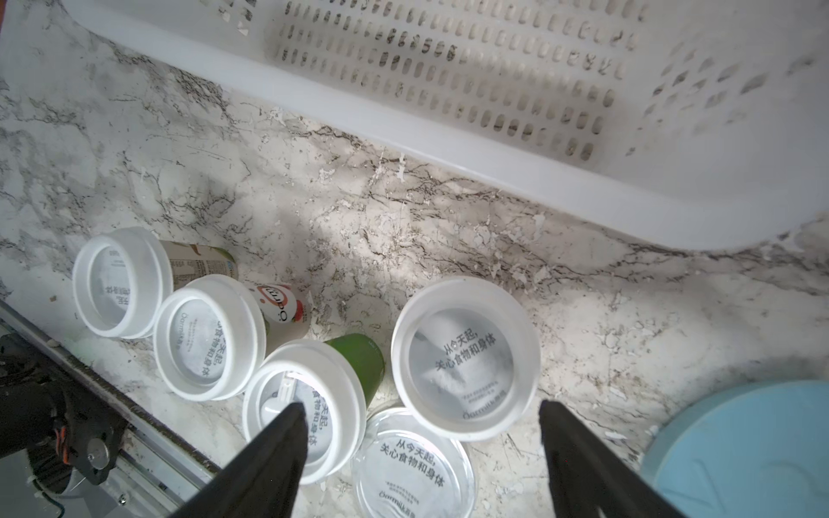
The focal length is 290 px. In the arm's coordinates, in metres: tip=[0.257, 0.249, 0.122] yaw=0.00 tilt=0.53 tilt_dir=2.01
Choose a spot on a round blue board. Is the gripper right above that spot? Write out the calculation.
Round blue board: at (738, 459)
Going straight down, the gripper lands at: (441, 370)
Offset right in the image ≈ 0.161 m
Offset up in the image ≈ -0.055 m
Image right, in the arm's axes = (cos(yaw), sin(yaw)) = (cos(0.00), sin(0.00)) = (1.000, 0.000)
Image up, in the arm's axes = (-sin(yaw), cos(yaw)) = (0.000, 1.000)
Move = offset right × image right + offset up × image up = 0.161 × (1.000, 0.000) + (-0.055) × (0.000, 1.000) = (0.161, -0.055) m
Goal = tip + move = (0.257, 0.249) + (0.161, -0.055) = (0.418, 0.194) m
Length of the move = √(0.161² + (-0.055)²) = 0.170 m
Lined up (within 0.02 m)? 0.170 ≥ 0.02, so no
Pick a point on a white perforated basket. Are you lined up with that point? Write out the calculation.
White perforated basket: at (646, 115)
Going straight down, the gripper lands at: (441, 370)
Offset right in the image ≈ 0.109 m
Offset up in the image ≈ 0.128 m
Image right, in the arm's axes = (cos(yaw), sin(yaw)) = (cos(0.00), sin(0.00)) = (1.000, 0.000)
Image up, in the arm's axes = (-sin(yaw), cos(yaw)) = (0.000, 1.000)
Move = offset right × image right + offset up × image up = 0.109 × (1.000, 0.000) + 0.128 × (0.000, 1.000) = (0.109, 0.128) m
Goal = tip + move = (0.257, 0.249) + (0.109, 0.128) = (0.366, 0.377) m
Length of the move = √(0.109² + 0.128²) = 0.168 m
Lined up (within 0.02 m)? 0.168 ≥ 0.02, so no
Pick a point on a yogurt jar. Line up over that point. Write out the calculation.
Yogurt jar: at (131, 268)
Going straight down, the gripper lands at: (441, 370)
Offset right in the image ≈ -0.195 m
Offset up in the image ≈ 0.042 m
Image right, in the arm's axes = (cos(yaw), sin(yaw)) = (cos(0.00), sin(0.00)) = (1.000, 0.000)
Image up, in the arm's axes = (-sin(yaw), cos(yaw)) = (0.000, 1.000)
Move = offset right × image right + offset up × image up = -0.195 × (1.000, 0.000) + 0.042 × (0.000, 1.000) = (-0.195, 0.042) m
Goal = tip + move = (0.257, 0.249) + (-0.195, 0.042) = (0.062, 0.291) m
Length of the move = √((-0.195)² + 0.042²) = 0.199 m
Lined up to begin with (within 0.02 m)? 0.199 ≥ 0.02, so no
